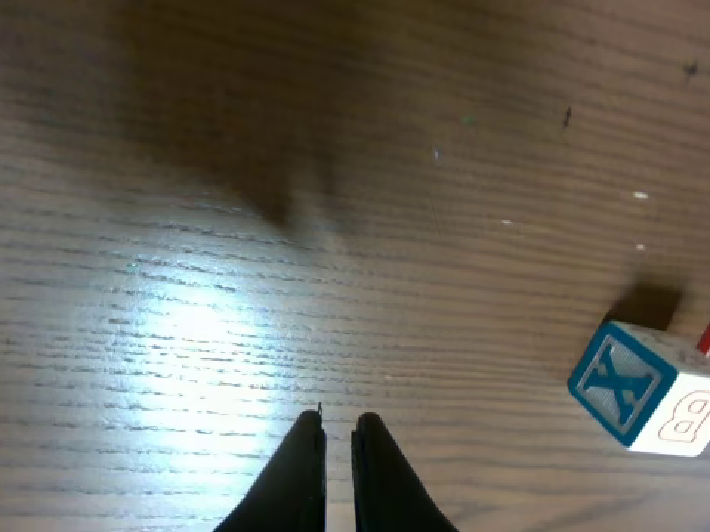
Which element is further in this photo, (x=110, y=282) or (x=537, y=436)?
(x=537, y=436)

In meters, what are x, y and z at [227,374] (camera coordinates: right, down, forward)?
(-0.036, 0.031, 0.134)

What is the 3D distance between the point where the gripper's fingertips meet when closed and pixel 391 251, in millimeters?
55

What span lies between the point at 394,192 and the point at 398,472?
0.247ft

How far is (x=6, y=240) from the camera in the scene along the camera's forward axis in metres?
0.106

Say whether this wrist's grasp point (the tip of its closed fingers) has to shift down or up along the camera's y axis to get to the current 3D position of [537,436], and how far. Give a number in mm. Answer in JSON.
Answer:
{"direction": "down", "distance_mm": 29}

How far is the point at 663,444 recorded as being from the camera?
0.148 metres

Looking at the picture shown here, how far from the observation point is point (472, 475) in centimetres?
17.9

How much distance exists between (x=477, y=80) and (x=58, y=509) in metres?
0.168

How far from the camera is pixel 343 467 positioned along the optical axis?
160 mm

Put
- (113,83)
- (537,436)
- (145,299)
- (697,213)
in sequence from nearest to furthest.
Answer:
(113,83) → (145,299) → (697,213) → (537,436)

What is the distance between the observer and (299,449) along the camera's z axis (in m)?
0.075

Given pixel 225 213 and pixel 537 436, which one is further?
pixel 537 436

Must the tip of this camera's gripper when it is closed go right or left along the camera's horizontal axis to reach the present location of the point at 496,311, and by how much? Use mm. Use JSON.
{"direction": "right", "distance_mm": 48}

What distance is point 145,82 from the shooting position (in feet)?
0.331

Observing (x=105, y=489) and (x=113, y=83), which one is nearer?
(x=113, y=83)

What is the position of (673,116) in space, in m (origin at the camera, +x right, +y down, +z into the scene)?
(0.091, -0.043, 0.139)

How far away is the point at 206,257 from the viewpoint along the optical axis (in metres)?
0.119

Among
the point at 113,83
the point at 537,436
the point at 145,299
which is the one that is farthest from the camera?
the point at 537,436

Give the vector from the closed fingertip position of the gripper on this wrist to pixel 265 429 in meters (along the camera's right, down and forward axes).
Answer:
(-0.023, 0.016, 0.050)

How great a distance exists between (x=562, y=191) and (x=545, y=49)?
0.129ft

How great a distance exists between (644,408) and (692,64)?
3.88 inches

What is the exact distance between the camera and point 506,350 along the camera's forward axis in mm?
158

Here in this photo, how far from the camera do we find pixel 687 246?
16.0 cm

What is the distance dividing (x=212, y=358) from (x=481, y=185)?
0.287 feet

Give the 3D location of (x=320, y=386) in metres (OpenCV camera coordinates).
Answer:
(-0.011, 0.036, 0.144)
